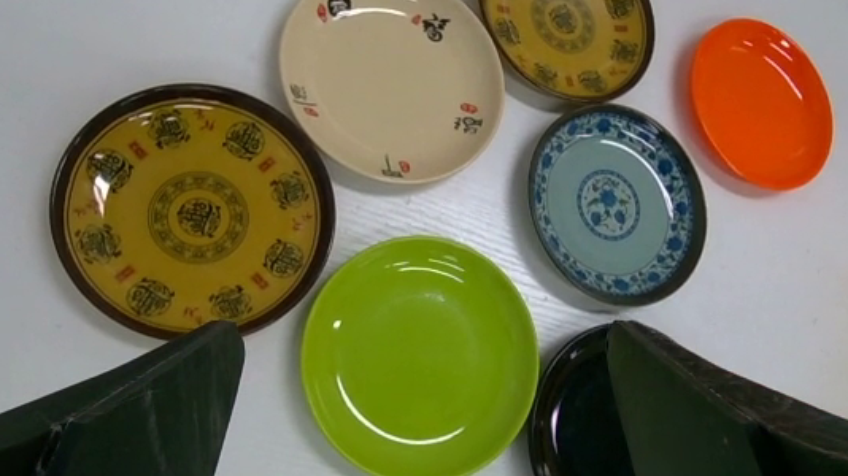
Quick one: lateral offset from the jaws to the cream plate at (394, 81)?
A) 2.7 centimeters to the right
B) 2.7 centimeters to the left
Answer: B) 2.7 centimeters to the left
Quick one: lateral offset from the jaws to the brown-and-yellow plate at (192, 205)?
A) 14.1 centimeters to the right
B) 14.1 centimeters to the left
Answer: B) 14.1 centimeters to the left
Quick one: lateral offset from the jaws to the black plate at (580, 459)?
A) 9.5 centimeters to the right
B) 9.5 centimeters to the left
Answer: A) 9.5 centimeters to the right
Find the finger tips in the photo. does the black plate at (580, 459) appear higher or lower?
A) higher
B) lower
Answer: B) lower
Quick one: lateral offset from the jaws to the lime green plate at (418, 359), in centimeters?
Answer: 1.1 centimeters to the left
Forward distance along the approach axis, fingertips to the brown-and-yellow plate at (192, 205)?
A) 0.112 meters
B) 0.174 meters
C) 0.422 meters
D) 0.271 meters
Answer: B) 0.174 meters
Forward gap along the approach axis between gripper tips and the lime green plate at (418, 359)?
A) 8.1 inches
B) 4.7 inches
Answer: B) 4.7 inches
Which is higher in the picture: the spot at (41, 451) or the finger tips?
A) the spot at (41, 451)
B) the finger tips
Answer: B) the finger tips
